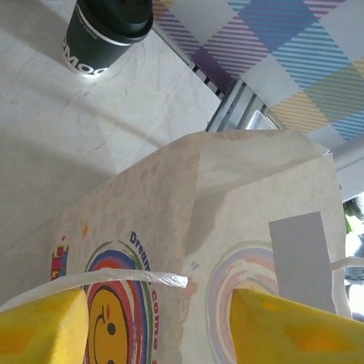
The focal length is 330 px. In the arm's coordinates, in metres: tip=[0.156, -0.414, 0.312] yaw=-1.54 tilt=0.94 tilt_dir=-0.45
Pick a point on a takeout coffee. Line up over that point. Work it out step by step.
Takeout coffee: at (106, 25)
Where the gripper would land: (0, 302)
Gap right in the image ≈ 0.046 m
Gap up in the image ≈ 0.271 m
Image right, in the arm's axes = (cos(yaw), sin(yaw)) = (cos(-1.54), sin(-1.54)) = (0.031, -1.000)
Image up, in the arm's axes = (-sin(yaw), cos(yaw)) = (1.000, 0.031)
Move = gap right × image right + gap up × image up = 0.046 × (0.031, -1.000) + 0.271 × (1.000, 0.031) = (0.272, -0.038) m
New position = tip + move = (0.156, -0.414) + (0.272, -0.038) = (0.428, -0.452) m
Distance to move = √(0.272² + (-0.038)²) = 0.275 m
Lined up before the move (within 0.02 m)? 0.275 ≥ 0.02, so no
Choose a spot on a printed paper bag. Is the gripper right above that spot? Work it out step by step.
Printed paper bag: at (169, 232)
Where the gripper would land: (0, 302)
Gap right in the image ≈ 0.034 m
Gap up in the image ≈ 0.032 m
Image right, in the arm's axes = (cos(yaw), sin(yaw)) = (cos(-1.54), sin(-1.54)) = (0.031, -1.000)
Image up, in the arm's axes = (-sin(yaw), cos(yaw)) = (1.000, 0.031)
Move = gap right × image right + gap up × image up = 0.034 × (0.031, -1.000) + 0.032 × (1.000, 0.031) = (0.033, -0.033) m
New position = tip + move = (0.156, -0.414) + (0.033, -0.033) = (0.189, -0.447) m
Distance to move = √(0.033² + (-0.033)²) = 0.047 m
Lined up (within 0.02 m)? 0.047 ≥ 0.02, so no
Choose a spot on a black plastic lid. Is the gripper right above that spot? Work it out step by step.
Black plastic lid: at (115, 3)
Where the gripper would land: (0, 302)
Gap right in the image ≈ 0.049 m
Gap up in the image ≈ 0.290 m
Image right, in the arm's axes = (cos(yaw), sin(yaw)) = (cos(-1.54), sin(-1.54)) = (0.031, -1.000)
Image up, in the arm's axes = (-sin(yaw), cos(yaw)) = (1.000, 0.031)
Move = gap right × image right + gap up × image up = 0.049 × (0.031, -1.000) + 0.290 × (1.000, 0.031) = (0.292, -0.040) m
New position = tip + move = (0.156, -0.414) + (0.292, -0.040) = (0.448, -0.454) m
Distance to move = √(0.292² + (-0.040)²) = 0.295 m
Lined up (within 0.02 m)? 0.295 ≥ 0.02, so no
